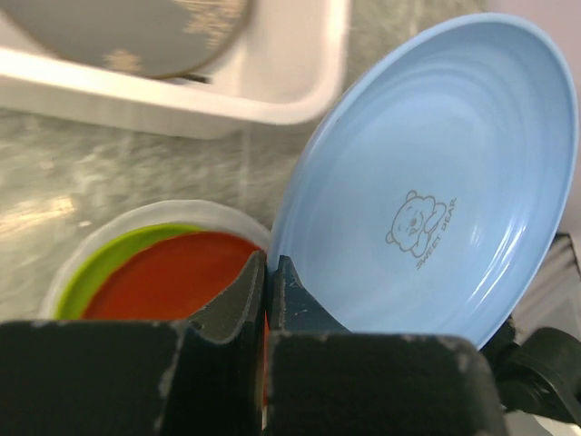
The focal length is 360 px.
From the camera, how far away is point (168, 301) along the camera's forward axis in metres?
0.27

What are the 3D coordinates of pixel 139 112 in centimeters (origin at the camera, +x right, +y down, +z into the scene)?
(-9.5, -6.9, 22.5)

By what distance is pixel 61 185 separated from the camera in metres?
0.29

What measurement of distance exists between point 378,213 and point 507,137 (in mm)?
88

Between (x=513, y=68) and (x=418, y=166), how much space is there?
61 millimetres

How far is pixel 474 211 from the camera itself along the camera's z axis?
20.9 cm

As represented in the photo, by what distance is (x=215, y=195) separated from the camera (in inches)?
13.69

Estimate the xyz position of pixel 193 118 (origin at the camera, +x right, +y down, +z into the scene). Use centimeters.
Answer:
(-6.3, -6.7, 23.4)

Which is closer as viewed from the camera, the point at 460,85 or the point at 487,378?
the point at 487,378

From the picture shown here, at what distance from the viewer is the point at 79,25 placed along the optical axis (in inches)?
10.64

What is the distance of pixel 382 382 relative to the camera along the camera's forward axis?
3.0 cm

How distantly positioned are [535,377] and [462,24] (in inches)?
14.40

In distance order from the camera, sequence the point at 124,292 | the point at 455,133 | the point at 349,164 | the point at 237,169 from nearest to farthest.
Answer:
the point at 349,164 < the point at 455,133 < the point at 124,292 < the point at 237,169

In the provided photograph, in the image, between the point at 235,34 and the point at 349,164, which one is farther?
the point at 235,34

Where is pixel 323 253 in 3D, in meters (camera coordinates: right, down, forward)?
(0.016, 0.015, 0.164)

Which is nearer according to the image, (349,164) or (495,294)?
(349,164)

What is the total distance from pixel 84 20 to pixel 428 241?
29.8cm

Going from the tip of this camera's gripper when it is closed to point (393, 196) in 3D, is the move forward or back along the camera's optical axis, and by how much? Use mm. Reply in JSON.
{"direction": "forward", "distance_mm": 26}

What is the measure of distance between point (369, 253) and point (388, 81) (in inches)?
3.27

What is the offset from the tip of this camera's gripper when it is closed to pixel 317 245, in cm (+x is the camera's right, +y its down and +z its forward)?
(1.8, -0.6, 1.1)

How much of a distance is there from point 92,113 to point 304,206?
19.1 centimetres

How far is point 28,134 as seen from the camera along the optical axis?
285 mm

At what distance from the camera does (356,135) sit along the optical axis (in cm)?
14.8

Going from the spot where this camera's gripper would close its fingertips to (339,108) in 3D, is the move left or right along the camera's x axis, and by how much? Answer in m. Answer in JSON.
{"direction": "right", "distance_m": 0.024}

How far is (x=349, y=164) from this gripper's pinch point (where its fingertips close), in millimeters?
52

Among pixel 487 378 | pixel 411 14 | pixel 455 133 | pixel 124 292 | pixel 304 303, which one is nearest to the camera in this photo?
pixel 487 378

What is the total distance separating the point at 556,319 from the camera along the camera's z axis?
1.872 ft
